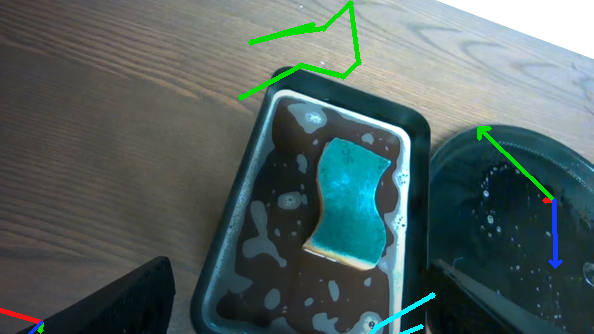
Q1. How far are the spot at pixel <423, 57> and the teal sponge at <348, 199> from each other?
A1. 30.1 centimetres.

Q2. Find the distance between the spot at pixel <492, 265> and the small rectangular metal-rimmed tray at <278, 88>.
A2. 30.4 centimetres.

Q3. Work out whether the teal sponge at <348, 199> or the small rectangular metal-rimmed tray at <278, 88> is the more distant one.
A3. The small rectangular metal-rimmed tray.

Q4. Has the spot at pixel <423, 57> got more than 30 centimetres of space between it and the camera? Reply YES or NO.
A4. YES.

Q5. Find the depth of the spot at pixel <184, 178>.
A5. 28.7 centimetres.

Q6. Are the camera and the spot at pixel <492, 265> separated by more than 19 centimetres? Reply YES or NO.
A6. YES.

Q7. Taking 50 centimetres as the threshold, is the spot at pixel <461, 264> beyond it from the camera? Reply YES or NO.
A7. NO.

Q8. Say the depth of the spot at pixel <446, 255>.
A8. 31.6 centimetres.

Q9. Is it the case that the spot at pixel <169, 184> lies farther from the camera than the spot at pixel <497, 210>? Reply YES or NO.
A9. NO.

